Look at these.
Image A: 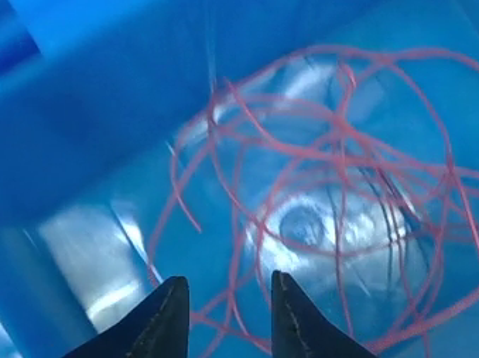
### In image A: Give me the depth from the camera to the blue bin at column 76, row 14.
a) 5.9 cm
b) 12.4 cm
b)

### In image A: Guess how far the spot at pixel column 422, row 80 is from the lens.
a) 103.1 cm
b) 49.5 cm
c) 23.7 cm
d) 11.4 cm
c)

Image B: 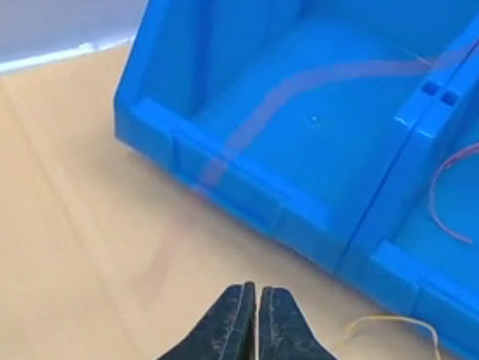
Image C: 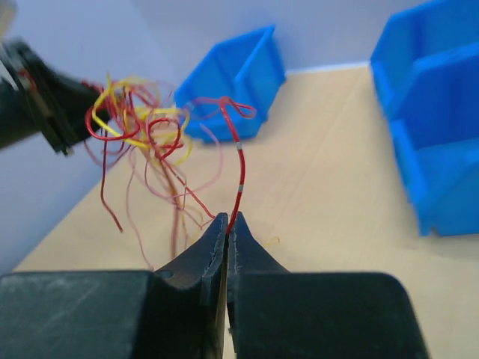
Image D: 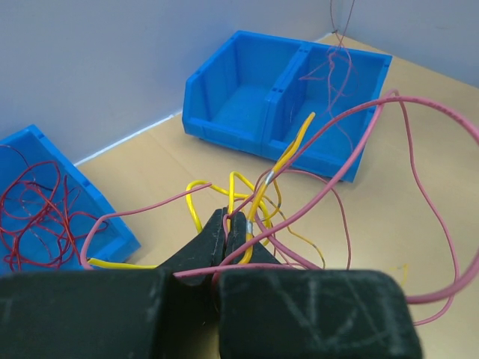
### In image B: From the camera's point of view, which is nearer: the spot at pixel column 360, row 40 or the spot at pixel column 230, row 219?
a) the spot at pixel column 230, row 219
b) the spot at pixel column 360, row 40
a)

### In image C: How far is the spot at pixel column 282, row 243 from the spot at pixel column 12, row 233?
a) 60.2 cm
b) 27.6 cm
a)

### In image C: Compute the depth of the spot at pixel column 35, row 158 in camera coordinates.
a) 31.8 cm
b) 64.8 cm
b)

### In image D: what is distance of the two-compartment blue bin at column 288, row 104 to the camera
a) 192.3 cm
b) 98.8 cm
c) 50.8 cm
c)

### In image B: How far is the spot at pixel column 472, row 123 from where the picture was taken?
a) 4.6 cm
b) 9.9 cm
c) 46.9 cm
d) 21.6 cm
c)

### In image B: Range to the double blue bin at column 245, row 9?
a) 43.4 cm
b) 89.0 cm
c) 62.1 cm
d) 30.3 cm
a)

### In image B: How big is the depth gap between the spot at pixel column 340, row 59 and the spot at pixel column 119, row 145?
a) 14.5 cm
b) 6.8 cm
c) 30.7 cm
b)

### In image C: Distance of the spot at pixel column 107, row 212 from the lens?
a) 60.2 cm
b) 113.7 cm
a)

